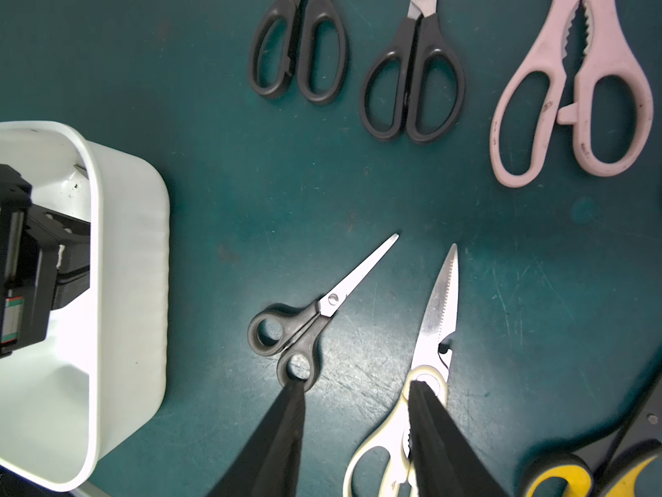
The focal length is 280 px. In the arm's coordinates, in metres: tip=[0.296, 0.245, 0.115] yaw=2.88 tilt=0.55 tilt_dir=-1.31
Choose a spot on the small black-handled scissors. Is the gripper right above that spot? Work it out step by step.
Small black-handled scissors: at (303, 326)
Where the gripper would land: (392, 325)
Error right in the image ≈ -0.067 m
Error up in the image ≈ -0.005 m
Image right, in the arm's axes = (cos(yaw), sin(yaw)) = (cos(2.88), sin(2.88)) = (-0.966, 0.259)
Image up, in the arm's axes = (-sin(yaw), cos(yaw)) = (-0.259, -0.966)
Move = error right × image right + error up × image up = -0.067 × (-0.966, 0.259) + (-0.005) × (-0.259, -0.966) = (0.066, -0.013) m
Goal = tip + move = (0.296, 0.245) + (0.066, -0.013) = (0.362, 0.232) m
Distance to move = √(0.066² + (-0.013)²) = 0.067 m
Lined up (within 0.02 m)? 0.067 ≥ 0.02, so no
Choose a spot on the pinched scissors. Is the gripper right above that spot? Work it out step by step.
Pinched scissors: at (609, 59)
Where the gripper would land: (392, 325)
Error right in the image ≈ 0.117 m
Error up in the image ≈ 0.147 m
Image right, in the arm's axes = (cos(yaw), sin(yaw)) = (cos(2.88), sin(2.88)) = (-0.966, 0.259)
Image up, in the arm's axes = (-sin(yaw), cos(yaw)) = (-0.259, -0.966)
Move = error right × image right + error up × image up = 0.117 × (-0.966, 0.259) + 0.147 × (-0.259, -0.966) = (-0.151, -0.112) m
Goal = tip + move = (0.296, 0.245) + (-0.151, -0.112) = (0.145, 0.133) m
Distance to move = √((-0.151)² + (-0.112)²) = 0.188 m
Lined up (within 0.02 m)? 0.188 ≥ 0.02, so no
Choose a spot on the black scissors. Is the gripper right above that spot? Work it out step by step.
Black scissors: at (413, 54)
Where the gripper would land: (392, 325)
Error right in the image ≈ 0.013 m
Error up in the image ≈ 0.168 m
Image right, in the arm's axes = (cos(yaw), sin(yaw)) = (cos(2.88), sin(2.88)) = (-0.966, 0.259)
Image up, in the arm's axes = (-sin(yaw), cos(yaw)) = (-0.259, -0.966)
Move = error right × image right + error up × image up = 0.013 × (-0.966, 0.259) + 0.168 × (-0.259, -0.966) = (-0.056, -0.159) m
Goal = tip + move = (0.296, 0.245) + (-0.056, -0.159) = (0.240, 0.086) m
Distance to move = √((-0.056)² + (-0.159)²) = 0.169 m
Lined up (within 0.02 m)? 0.169 ≥ 0.02, so no
